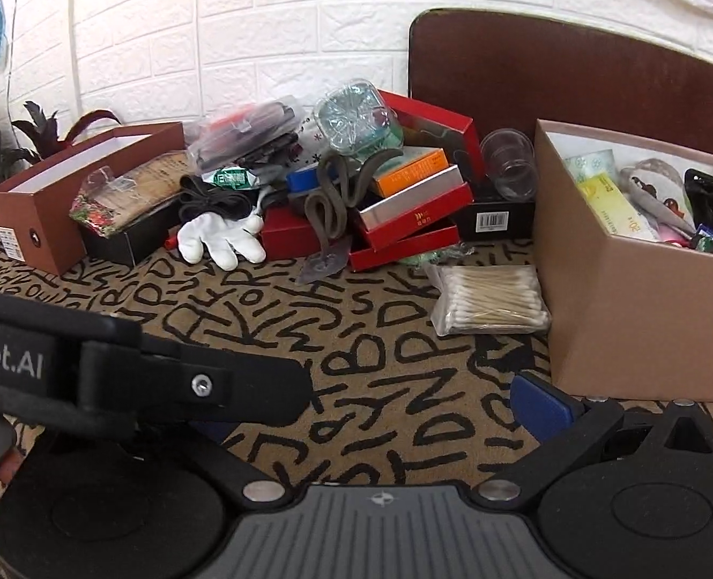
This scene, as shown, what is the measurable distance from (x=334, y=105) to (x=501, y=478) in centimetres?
30.8

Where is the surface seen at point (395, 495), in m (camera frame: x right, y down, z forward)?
(0.006, 0.033, 0.059)

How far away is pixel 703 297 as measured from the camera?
6.43 inches

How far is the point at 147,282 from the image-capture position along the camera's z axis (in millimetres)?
364

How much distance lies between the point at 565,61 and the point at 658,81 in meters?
0.125

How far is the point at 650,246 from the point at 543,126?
0.297 metres

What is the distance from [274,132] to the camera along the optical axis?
461mm

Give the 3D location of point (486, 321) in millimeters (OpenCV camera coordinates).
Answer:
(95, 23, 282)

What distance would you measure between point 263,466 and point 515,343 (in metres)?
0.194

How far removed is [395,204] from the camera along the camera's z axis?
0.330 metres

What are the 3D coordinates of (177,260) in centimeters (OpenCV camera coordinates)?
(-19.3, -3.1, 40.2)

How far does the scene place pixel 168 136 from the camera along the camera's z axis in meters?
0.522

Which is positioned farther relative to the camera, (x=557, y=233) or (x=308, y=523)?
(x=557, y=233)

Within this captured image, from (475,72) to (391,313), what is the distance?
309 mm

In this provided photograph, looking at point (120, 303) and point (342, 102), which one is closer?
point (342, 102)

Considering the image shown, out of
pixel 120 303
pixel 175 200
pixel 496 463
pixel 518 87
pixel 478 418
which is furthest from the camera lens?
pixel 175 200

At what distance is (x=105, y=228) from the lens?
14.17 inches

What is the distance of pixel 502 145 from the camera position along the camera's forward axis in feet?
1.296

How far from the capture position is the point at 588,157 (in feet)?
1.102

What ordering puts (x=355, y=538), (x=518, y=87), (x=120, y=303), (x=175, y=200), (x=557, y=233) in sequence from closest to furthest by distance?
(x=355, y=538), (x=557, y=233), (x=120, y=303), (x=518, y=87), (x=175, y=200)

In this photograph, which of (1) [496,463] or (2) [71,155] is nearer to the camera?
(1) [496,463]

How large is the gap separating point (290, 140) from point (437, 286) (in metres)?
0.216

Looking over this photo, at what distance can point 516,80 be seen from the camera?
15.55 inches
